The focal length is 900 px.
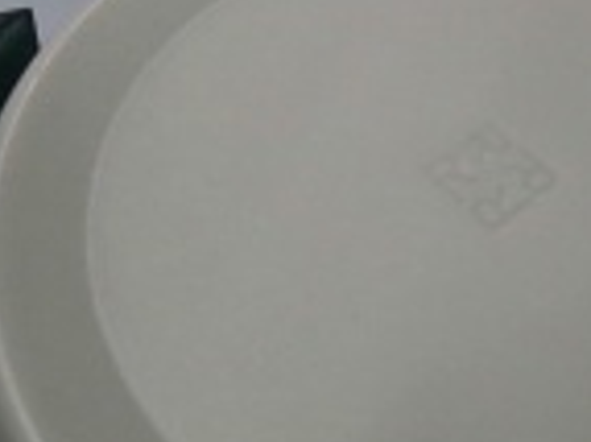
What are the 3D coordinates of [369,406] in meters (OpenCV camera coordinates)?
(0.005, 0.013, 0.065)

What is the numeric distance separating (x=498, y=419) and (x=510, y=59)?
33 millimetres

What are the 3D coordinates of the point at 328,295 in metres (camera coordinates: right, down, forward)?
(0.003, 0.006, 0.069)

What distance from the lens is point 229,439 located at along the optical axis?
64 mm

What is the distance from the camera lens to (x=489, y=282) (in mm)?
69

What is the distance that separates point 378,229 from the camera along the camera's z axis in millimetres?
72

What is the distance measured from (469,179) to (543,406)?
0.064 feet

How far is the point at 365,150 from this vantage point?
0.075 m

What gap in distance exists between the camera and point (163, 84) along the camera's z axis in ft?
0.262

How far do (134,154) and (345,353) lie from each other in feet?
0.081

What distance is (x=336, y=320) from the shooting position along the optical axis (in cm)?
6.8

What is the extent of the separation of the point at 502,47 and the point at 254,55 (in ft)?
0.074

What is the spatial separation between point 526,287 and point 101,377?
32 mm

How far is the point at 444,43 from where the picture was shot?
8.0 cm

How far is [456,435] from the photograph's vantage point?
0.207 feet

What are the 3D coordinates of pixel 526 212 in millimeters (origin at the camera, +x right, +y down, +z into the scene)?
(19, -1, 71)

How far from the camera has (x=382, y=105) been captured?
0.254ft
